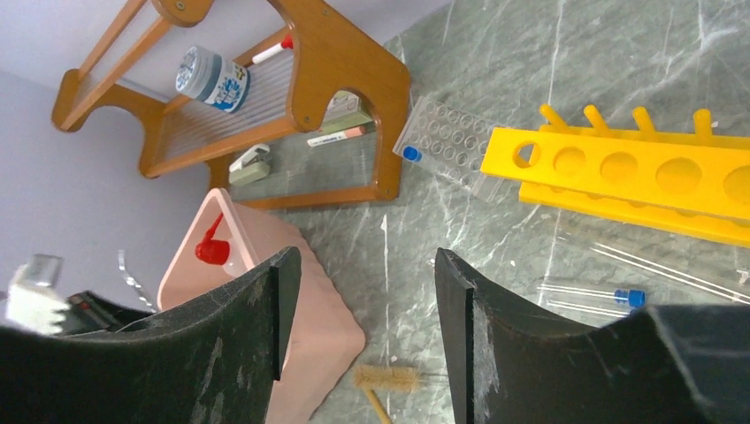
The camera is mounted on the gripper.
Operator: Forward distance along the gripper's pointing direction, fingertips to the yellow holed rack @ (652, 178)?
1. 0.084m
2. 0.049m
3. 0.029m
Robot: 1
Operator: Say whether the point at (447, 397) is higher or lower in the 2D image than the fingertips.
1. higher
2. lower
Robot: 2
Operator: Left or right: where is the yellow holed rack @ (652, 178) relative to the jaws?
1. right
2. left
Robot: 1
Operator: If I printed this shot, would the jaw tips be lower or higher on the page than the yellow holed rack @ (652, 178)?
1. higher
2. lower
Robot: 2
